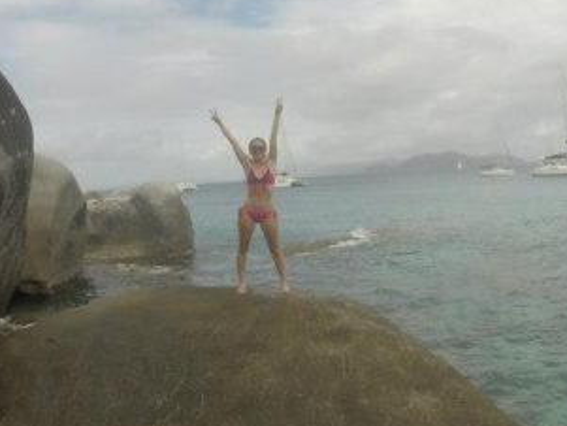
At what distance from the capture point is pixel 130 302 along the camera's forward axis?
998cm

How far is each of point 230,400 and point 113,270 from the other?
66.6ft

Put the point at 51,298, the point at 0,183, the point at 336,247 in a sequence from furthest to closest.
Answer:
1. the point at 336,247
2. the point at 51,298
3. the point at 0,183

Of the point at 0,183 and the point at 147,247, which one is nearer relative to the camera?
the point at 0,183

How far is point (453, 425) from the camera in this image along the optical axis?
8.17 m

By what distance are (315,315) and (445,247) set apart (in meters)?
28.7

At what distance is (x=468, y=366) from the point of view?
1647 cm

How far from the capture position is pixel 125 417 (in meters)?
8.30

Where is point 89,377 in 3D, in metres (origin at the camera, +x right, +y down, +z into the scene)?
(-2.18, 1.86, 8.70)

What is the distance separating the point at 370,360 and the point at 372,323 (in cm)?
80

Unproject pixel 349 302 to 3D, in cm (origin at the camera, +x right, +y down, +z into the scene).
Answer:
(86, 118, 1024)

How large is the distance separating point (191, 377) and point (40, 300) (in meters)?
13.9

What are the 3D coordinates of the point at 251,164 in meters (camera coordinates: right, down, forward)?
(-0.50, -0.73, 12.04)

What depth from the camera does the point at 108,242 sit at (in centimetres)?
3144

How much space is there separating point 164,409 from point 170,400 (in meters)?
0.13

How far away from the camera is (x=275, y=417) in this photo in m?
8.22

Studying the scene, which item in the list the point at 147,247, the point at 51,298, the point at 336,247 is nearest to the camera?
the point at 51,298

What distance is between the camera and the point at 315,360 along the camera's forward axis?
871 cm

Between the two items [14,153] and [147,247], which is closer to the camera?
[14,153]

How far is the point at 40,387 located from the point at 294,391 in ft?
9.33

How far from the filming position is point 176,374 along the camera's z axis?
870cm

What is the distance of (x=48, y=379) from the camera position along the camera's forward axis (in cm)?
872
